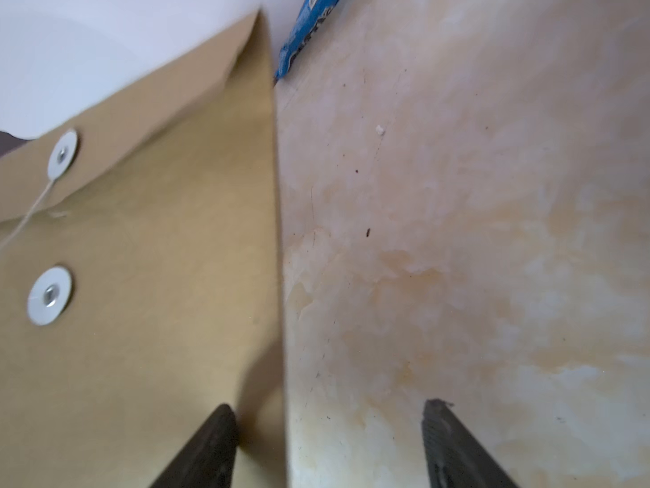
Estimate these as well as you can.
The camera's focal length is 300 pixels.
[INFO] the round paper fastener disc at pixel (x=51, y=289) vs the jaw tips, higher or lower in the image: Higher.
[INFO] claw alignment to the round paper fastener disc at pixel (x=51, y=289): Left by 13.1 cm, then up by 0.8 cm.
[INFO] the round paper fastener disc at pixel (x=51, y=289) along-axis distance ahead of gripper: 5.4 cm.
